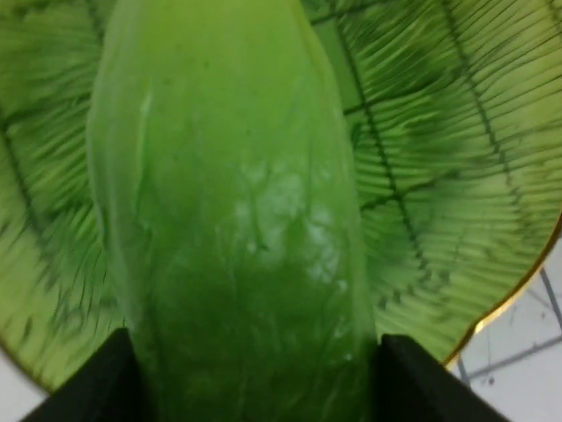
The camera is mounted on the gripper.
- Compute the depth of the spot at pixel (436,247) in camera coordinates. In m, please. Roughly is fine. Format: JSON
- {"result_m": 0.24}
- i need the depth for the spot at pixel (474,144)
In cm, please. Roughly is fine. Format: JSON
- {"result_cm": 25}
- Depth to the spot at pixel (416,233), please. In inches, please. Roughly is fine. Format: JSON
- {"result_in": 10}
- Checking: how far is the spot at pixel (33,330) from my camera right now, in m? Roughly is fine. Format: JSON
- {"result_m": 0.20}
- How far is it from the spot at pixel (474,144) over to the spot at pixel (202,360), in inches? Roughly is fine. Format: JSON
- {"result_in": 8}
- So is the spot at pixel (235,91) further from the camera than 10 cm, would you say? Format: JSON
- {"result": false}
